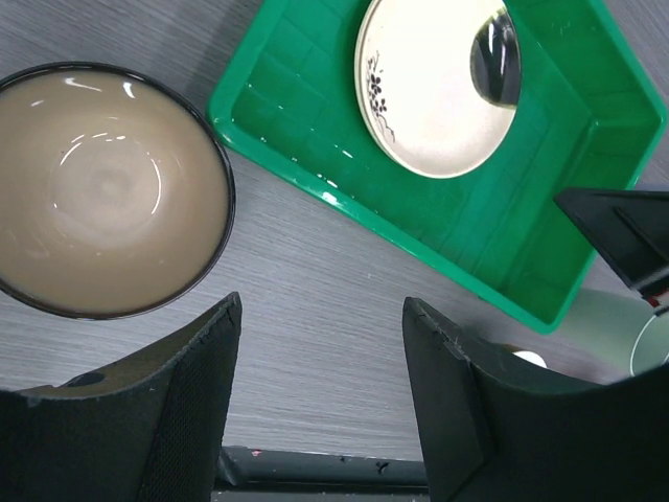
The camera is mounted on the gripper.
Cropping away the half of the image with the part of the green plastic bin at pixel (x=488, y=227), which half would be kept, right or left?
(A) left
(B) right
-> (A)
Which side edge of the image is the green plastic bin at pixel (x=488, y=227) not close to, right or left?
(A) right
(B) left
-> (B)
